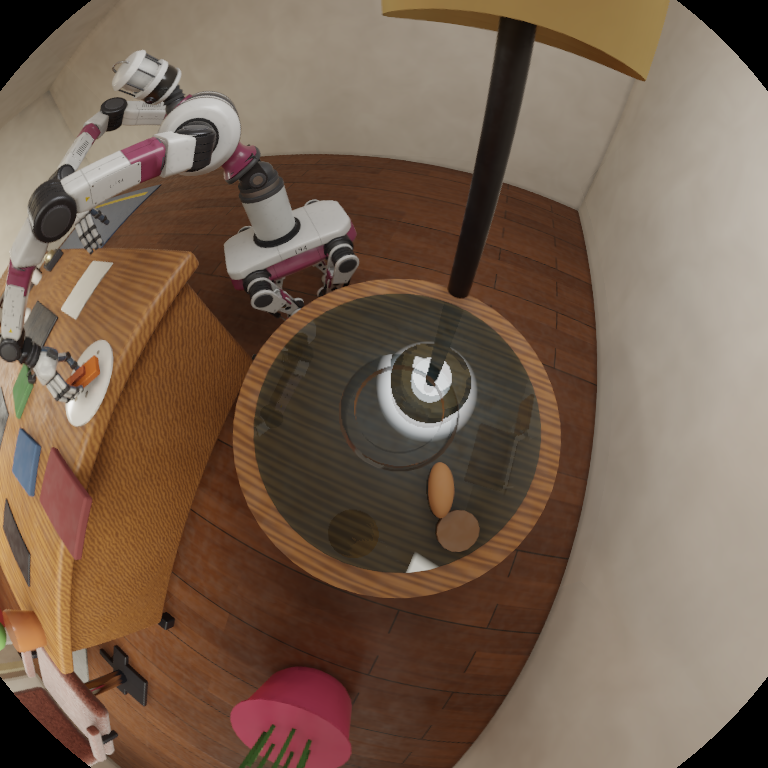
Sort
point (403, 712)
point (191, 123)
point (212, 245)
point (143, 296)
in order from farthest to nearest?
point (212, 245) > point (403, 712) > point (143, 296) > point (191, 123)

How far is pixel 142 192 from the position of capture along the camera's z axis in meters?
2.51

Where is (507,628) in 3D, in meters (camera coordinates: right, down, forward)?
(0.546, 1.080, 0.882)

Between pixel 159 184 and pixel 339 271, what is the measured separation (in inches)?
163.46

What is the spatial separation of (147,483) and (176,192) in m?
3.48

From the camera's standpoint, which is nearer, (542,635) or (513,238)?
(542,635)

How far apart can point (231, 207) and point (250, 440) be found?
2.35m

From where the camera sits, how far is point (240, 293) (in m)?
1.57

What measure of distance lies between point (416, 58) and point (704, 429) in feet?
9.13

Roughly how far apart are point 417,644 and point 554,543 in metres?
0.75

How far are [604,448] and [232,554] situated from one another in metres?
1.78

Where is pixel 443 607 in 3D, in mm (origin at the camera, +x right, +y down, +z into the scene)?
(249, 934, 949)

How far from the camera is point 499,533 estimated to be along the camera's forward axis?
600mm

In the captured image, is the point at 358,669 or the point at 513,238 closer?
the point at 358,669

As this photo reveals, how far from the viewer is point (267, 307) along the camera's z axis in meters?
1.01

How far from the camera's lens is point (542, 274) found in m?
1.58

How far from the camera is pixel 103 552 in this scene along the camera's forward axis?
1.738ft

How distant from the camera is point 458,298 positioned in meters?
0.85

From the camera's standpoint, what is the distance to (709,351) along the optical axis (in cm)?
51.8

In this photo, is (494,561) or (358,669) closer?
(494,561)

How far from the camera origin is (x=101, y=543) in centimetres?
52.7

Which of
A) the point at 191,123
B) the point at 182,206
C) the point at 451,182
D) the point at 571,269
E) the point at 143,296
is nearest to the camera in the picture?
the point at 191,123

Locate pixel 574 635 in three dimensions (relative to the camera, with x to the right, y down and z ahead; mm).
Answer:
(744, 983, 653)
